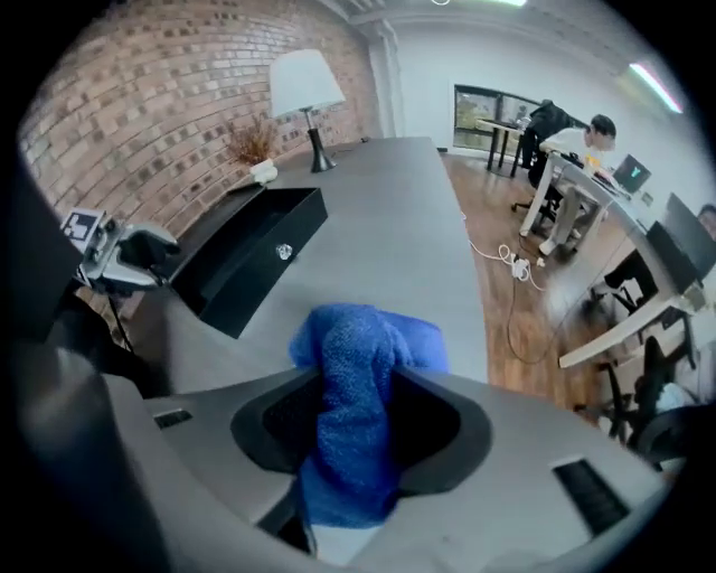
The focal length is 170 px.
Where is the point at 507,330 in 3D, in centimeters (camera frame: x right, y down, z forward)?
(91.6, 28.6, 82.4)

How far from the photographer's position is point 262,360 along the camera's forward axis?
15.4 cm

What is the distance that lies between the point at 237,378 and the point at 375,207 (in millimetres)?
350

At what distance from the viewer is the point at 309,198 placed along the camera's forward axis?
252 millimetres

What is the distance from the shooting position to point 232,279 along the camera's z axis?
0.537 ft

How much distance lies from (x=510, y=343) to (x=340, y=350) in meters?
1.19

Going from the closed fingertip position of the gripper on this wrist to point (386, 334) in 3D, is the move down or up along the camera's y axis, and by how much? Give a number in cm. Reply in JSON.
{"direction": "up", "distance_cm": 2.4}

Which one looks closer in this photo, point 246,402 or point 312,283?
point 246,402

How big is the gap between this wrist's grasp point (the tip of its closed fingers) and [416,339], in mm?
49

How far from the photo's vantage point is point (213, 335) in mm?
177

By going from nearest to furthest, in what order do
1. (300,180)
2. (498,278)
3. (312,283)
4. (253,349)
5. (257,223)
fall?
1. (253,349)
2. (312,283)
3. (257,223)
4. (300,180)
5. (498,278)

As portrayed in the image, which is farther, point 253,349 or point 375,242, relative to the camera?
point 375,242

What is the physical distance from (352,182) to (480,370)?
1.624 ft

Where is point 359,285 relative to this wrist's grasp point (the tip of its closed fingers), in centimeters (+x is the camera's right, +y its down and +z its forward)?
(0.8, -5.1, 9.4)

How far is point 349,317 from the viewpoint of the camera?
0.314 feet

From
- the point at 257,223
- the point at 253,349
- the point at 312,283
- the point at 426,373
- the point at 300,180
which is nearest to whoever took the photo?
the point at 426,373

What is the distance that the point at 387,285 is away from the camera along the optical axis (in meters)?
0.20

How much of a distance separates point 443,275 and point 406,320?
11.7 centimetres

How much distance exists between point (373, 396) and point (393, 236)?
0.23 meters

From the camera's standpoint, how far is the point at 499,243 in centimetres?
120.1

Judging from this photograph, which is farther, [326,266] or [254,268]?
[326,266]

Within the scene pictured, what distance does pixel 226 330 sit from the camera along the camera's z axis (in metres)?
0.16

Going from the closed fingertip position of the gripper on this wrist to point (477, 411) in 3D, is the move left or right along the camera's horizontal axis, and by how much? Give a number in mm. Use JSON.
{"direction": "right", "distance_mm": 47}

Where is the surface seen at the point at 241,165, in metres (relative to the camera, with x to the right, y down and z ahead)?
(-0.615, -0.624, 0.663)

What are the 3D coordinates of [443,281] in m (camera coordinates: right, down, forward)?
(0.102, -0.004, 0.192)

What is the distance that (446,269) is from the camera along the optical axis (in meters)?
0.20

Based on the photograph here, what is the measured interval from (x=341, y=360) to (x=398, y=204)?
1.071 feet
